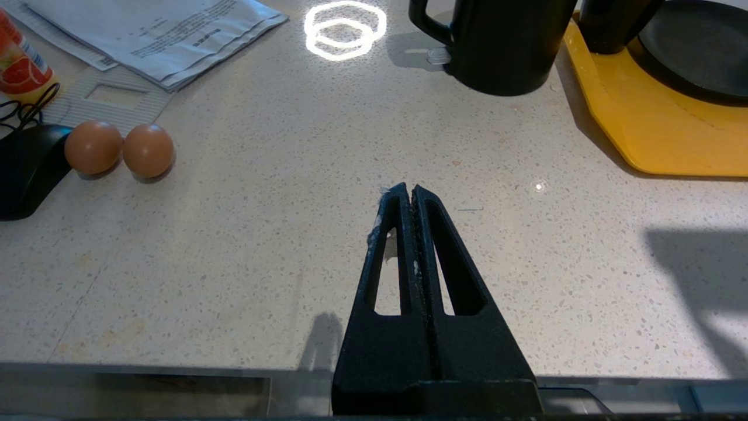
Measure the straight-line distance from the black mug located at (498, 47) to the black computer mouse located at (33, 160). 489 mm
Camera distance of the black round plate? 509 mm
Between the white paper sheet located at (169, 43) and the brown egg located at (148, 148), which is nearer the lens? The brown egg
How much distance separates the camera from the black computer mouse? 366 mm
